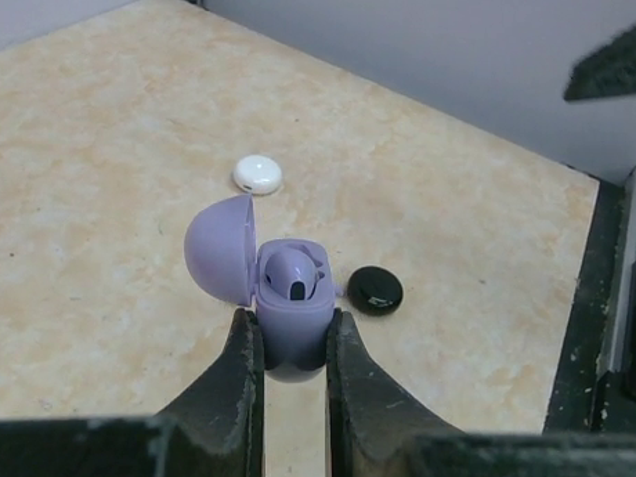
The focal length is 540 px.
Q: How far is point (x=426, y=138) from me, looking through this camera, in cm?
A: Approx. 69.1 centimeters.
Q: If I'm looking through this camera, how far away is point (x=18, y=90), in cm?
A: Approx. 59.2 centimeters.
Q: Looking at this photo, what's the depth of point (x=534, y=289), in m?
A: Approx. 0.530 meters.
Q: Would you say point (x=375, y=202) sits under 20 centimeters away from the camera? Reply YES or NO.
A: NO.
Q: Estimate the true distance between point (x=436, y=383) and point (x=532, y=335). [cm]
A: Approx. 11.9 centimeters.
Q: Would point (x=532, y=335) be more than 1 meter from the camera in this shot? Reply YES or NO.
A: NO.
